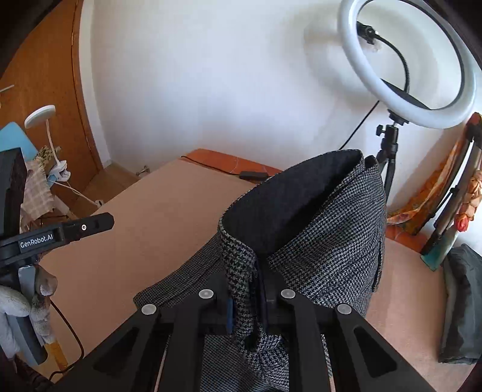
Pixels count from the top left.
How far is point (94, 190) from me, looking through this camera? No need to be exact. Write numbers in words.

One hundred one centimetres.

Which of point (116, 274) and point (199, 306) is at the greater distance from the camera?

Point (116, 274).

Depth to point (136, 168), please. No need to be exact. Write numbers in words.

One hundred centimetres.

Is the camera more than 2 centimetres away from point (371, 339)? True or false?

True.

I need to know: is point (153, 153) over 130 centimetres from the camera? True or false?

False.

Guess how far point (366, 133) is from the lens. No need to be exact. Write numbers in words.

Twenty-nine centimetres.

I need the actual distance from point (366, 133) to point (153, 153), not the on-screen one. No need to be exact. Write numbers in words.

Eighty-four centimetres.

